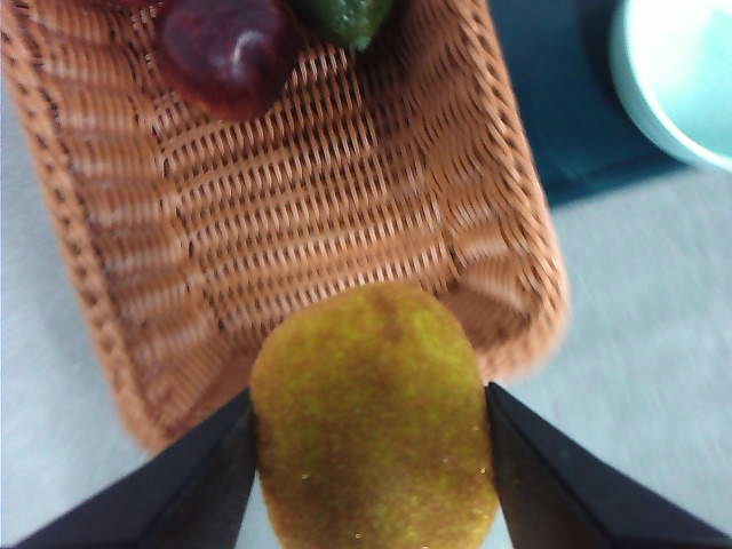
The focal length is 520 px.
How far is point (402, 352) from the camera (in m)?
0.108
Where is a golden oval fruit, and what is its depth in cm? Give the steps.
Pixel: (372, 418)
Edges: (258, 434), (485, 409)
Size in the image = sqrt((485 - 258)**2 + (434 - 409)**2) = 228 px
Actual size ~ 4.8 cm
Depth = focal length * actual size / size in the image = 520 * 4.8 / 228 = 10.9 cm
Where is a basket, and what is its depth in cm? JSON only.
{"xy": [299, 219], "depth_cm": 27.2}
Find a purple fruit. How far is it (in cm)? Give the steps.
Pixel: (230, 52)
Edges: (160, 60), (295, 60)
Size in the image = 295 - 160 = 135 px
Actual size ~ 5.7 cm
Depth = focal length * actual size / size in the image = 520 * 5.7 / 135 = 22.0 cm
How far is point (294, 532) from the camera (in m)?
0.104
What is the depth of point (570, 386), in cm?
28.6
